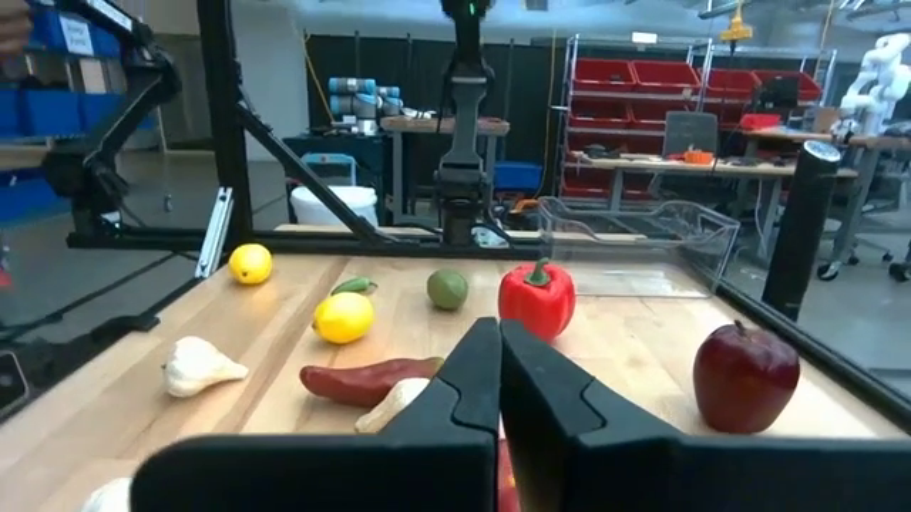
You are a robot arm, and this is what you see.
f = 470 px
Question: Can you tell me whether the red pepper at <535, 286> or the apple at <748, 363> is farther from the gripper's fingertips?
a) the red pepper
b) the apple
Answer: a) the red pepper

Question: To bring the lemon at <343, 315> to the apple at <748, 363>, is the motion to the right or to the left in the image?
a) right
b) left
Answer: a) right

